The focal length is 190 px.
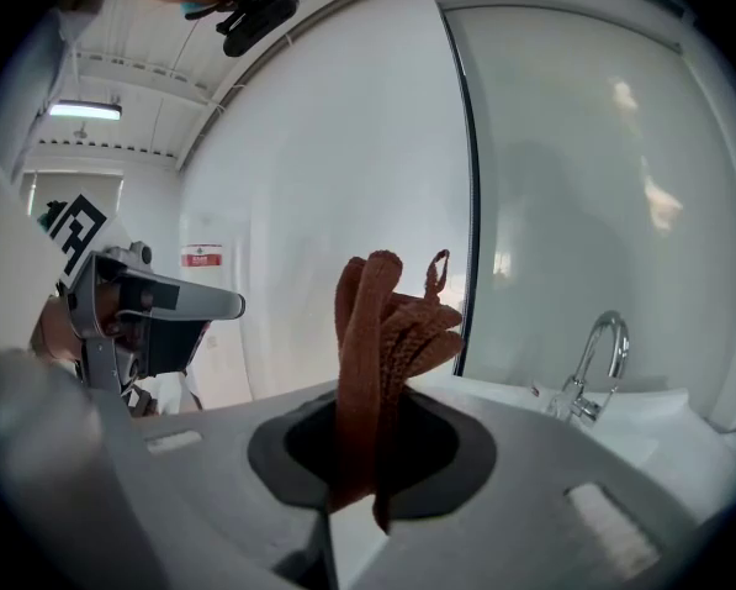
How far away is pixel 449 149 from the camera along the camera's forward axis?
366 mm

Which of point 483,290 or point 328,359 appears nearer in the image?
point 483,290

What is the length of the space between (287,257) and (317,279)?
18.0 centimetres

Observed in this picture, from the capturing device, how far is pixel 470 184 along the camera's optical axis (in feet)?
1.18

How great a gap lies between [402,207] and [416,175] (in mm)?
92

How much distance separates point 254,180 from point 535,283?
4.114 ft

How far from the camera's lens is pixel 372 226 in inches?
19.16

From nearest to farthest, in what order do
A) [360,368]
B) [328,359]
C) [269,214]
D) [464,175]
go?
1. [360,368]
2. [464,175]
3. [328,359]
4. [269,214]

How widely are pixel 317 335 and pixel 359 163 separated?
1.880 ft

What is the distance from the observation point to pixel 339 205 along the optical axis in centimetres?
53.3

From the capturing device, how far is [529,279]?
1.420 ft

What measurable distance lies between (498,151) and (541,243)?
0.32m

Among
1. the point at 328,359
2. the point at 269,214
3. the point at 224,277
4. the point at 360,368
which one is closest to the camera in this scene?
the point at 360,368

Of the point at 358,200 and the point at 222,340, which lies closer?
the point at 358,200

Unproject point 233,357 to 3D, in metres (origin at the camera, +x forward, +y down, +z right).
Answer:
(0.859, 0.341, -0.726)

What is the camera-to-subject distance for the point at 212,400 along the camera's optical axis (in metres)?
0.73

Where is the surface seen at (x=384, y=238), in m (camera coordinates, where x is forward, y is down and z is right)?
(0.475, -0.148, 0.042)

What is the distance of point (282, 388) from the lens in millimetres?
797

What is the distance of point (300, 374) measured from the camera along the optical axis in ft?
2.33

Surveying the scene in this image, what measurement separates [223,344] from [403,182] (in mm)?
1068

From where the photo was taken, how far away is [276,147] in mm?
683

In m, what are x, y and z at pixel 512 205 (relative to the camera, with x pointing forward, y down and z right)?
(0.431, -0.260, 0.424)

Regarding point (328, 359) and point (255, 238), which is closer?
point (328, 359)
